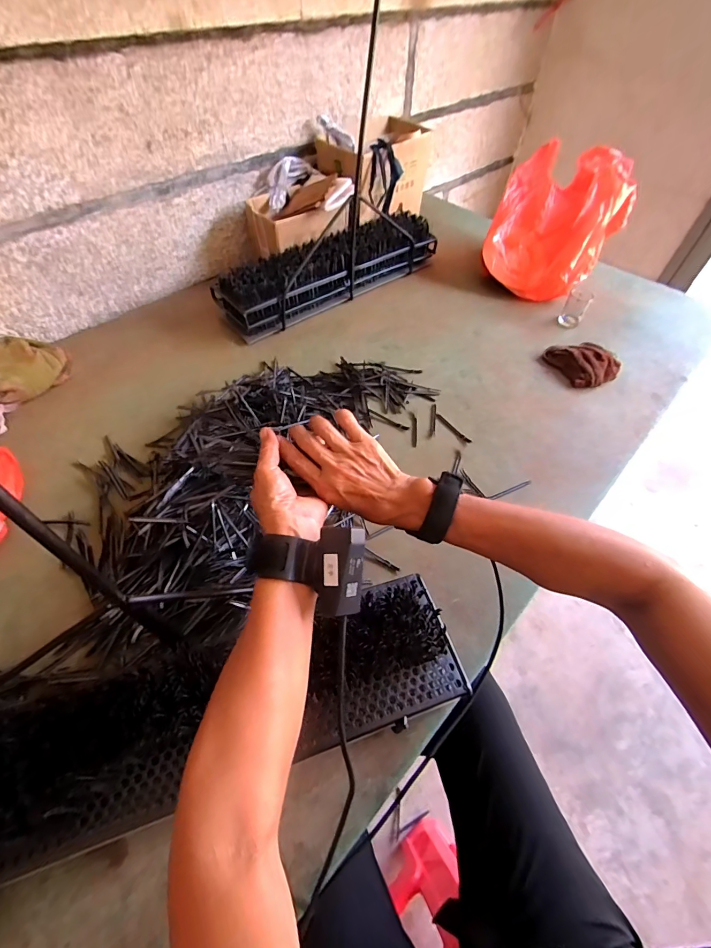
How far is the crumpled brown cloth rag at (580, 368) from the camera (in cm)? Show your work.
Endpoints: (544, 364), (616, 357)
Real size ≈ 15.9 cm
Apparent size = √((616 - 544)² + (364 - 357)²) = 72 px
Focal length ≈ 400 px
Depth = focal length × real size / apparent size = 400 × 15.9 / 72 = 88.3 cm
